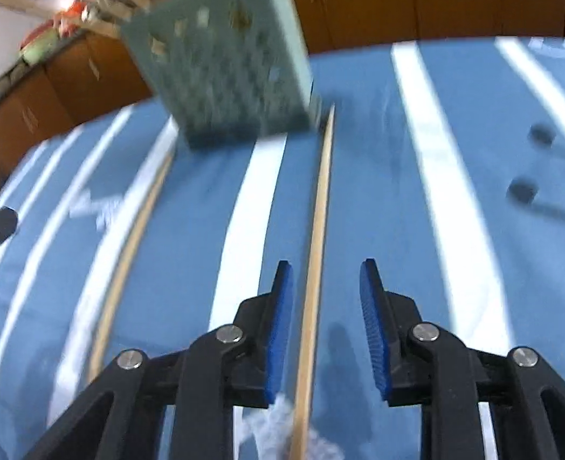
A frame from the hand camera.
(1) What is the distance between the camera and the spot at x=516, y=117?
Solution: 20.3 cm.
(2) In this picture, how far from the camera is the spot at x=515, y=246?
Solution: 14.8 cm.
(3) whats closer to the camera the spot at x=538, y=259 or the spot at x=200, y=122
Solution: The spot at x=538, y=259.
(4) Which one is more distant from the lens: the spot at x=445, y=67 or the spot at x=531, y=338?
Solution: The spot at x=445, y=67.
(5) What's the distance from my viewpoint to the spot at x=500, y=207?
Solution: 16.5 cm.
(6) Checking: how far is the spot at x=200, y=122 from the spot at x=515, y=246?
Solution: 25.3 cm.
